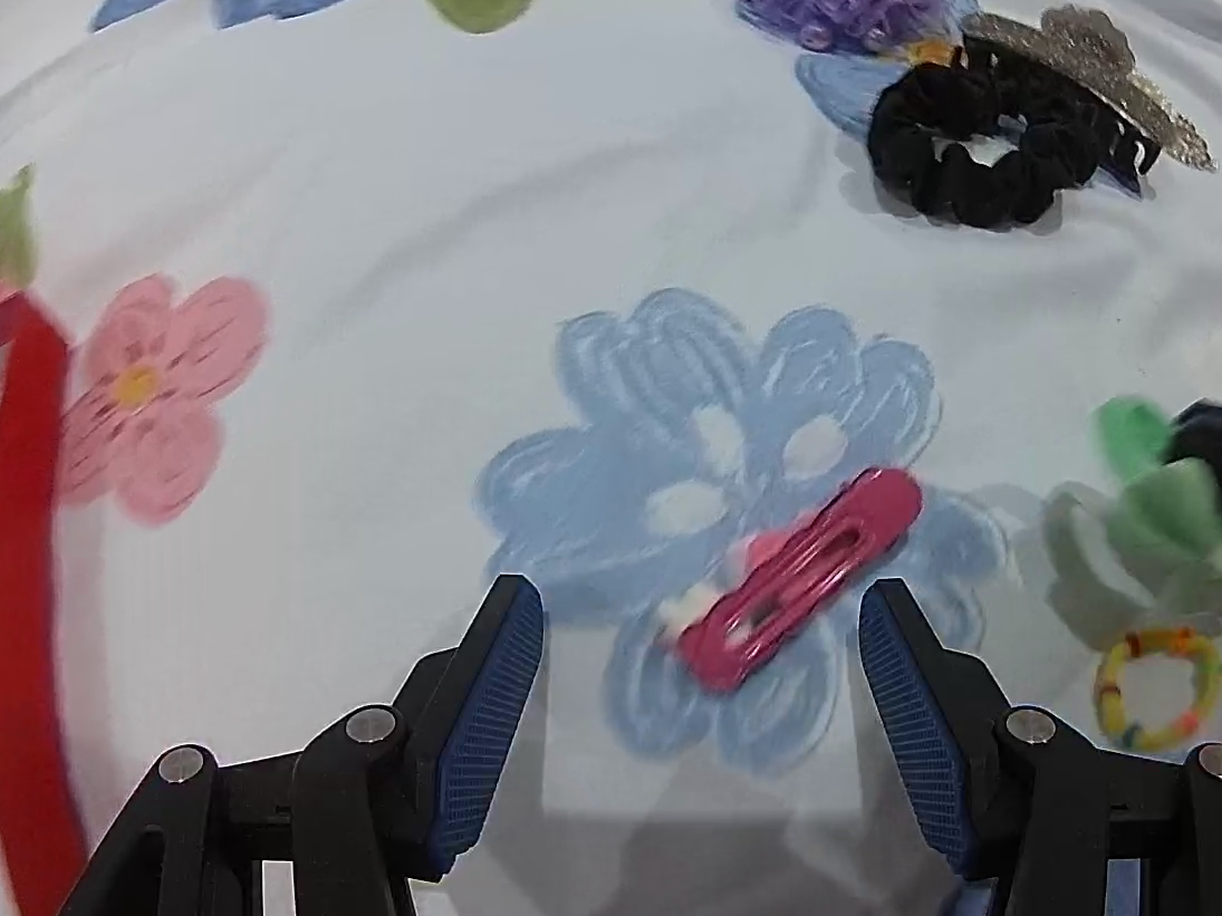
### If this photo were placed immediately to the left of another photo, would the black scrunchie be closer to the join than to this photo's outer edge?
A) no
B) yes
B

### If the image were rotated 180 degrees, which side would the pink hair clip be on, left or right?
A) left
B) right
A

